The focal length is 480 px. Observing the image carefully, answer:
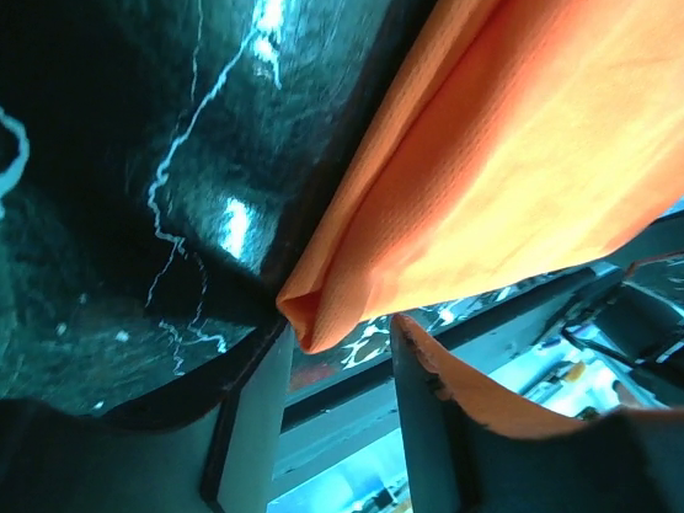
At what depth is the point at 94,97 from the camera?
0.069 m

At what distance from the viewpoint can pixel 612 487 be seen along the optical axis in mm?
37

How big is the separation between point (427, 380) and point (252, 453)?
44 mm

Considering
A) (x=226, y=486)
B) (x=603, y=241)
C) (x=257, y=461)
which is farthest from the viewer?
(x=603, y=241)

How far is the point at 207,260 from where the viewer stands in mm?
109

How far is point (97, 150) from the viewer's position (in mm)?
75

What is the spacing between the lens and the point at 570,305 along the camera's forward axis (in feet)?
1.379

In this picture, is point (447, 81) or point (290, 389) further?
point (290, 389)

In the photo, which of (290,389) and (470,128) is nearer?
(470,128)

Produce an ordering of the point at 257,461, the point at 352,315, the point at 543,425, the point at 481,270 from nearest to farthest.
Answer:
the point at 543,425
the point at 257,461
the point at 352,315
the point at 481,270

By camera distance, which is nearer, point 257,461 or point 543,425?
point 543,425

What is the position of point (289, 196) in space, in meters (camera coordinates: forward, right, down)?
(0.109, -0.012, -0.014)

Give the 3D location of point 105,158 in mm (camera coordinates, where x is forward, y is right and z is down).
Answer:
(77, -38, -16)

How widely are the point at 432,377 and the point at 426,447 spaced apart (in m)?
0.015

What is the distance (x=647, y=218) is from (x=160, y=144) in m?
0.262

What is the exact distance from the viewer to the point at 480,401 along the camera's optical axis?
80 millimetres

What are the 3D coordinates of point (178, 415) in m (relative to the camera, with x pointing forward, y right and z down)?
(0.069, -0.024, 0.023)

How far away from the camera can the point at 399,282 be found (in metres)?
0.150

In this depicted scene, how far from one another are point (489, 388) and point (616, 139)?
0.120 metres

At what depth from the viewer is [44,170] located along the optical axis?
0.072 metres

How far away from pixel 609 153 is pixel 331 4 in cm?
13.3

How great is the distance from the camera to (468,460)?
6.5 centimetres
